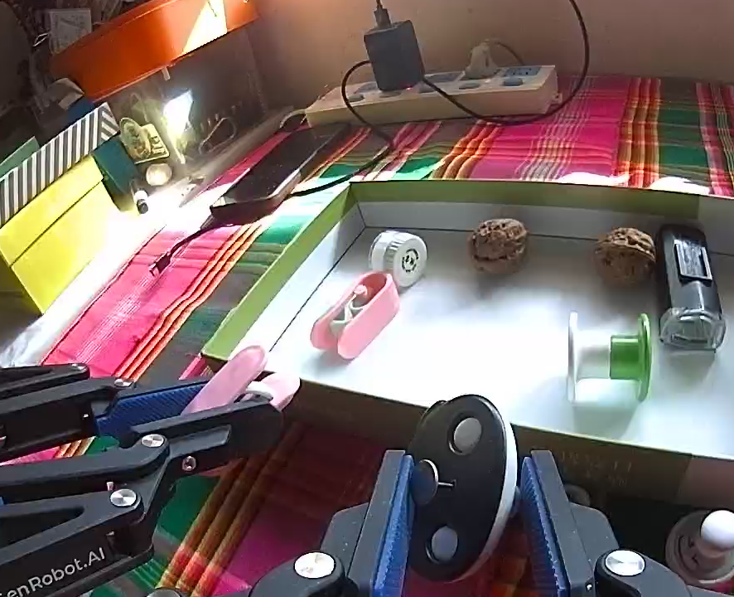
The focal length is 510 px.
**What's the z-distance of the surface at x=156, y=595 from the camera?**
7.0 centimeters.

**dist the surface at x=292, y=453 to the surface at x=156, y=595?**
14.6 centimeters.

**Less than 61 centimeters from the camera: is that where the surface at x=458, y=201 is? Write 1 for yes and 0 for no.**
1

